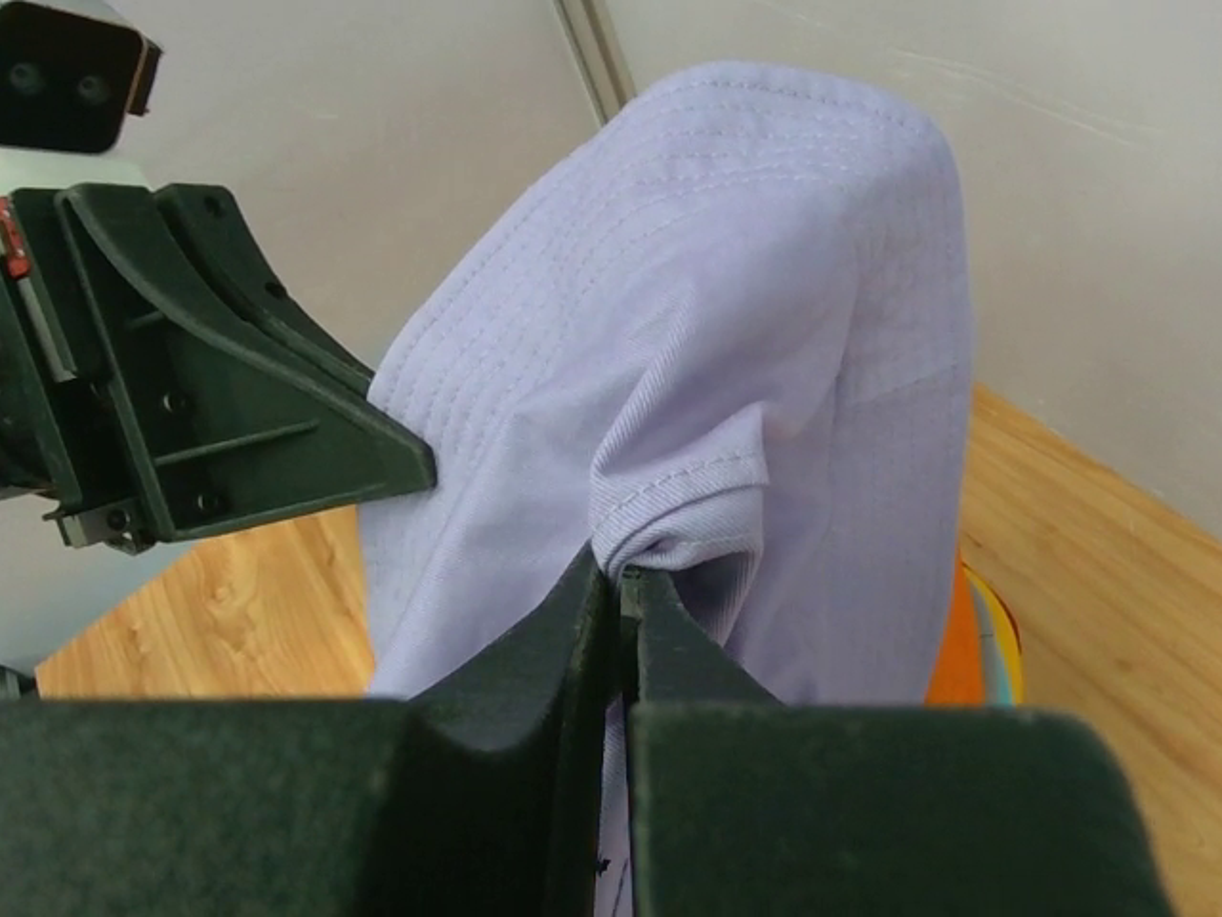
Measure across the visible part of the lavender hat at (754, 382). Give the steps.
Actual size ≈ 15.2 cm
Edges: (377, 376), (971, 387)
Apparent size = √((971 − 377)² + (387 − 376)²) = 594 px
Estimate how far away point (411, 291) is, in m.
0.733
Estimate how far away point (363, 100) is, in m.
0.616
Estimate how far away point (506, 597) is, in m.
0.173
